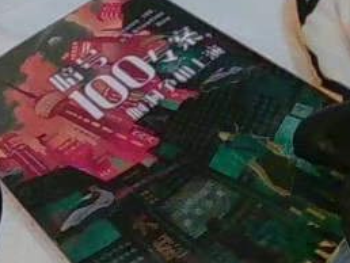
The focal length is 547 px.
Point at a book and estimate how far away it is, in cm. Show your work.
Position in the image: (148, 172)
Opposite edges: (62, 252), (279, 66)
Size in pixels = sqrt((279 - 62)**2 + (252 - 66)**2) = 286 px
True size ~ 14.1 cm
Depth = focal length * true size / size in pixels = 547 * 14.1 / 286 = 27.0 cm
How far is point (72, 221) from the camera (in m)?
0.242
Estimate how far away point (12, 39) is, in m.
0.338
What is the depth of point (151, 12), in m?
0.324
